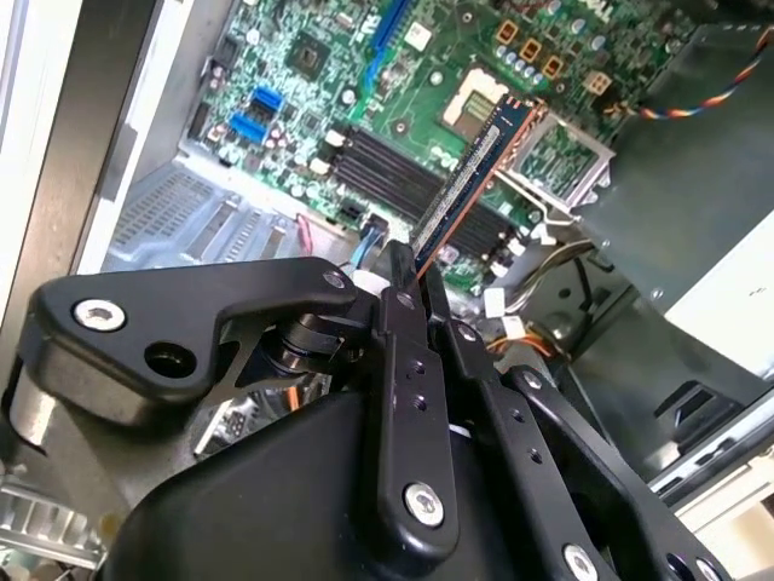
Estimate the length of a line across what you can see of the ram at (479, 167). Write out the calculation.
Physical size: about 5.5 cm
Endpoints: (416, 264), (522, 103)
Apparent size = sqrt((522 - 416)^2 + (264 - 103)^2) = 193 px
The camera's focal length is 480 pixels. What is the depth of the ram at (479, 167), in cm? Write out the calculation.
Distance from the camera = focal length * physical size / apparent size = 480 * 5.5 / 193 = 13.7 cm
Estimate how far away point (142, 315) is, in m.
0.07
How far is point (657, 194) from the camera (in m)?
0.27
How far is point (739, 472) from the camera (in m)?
0.27
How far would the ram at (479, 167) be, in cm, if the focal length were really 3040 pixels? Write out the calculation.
Distance from the camera = focal length * physical size / apparent size = 3040 * 5.5 / 193 = 86.6 cm
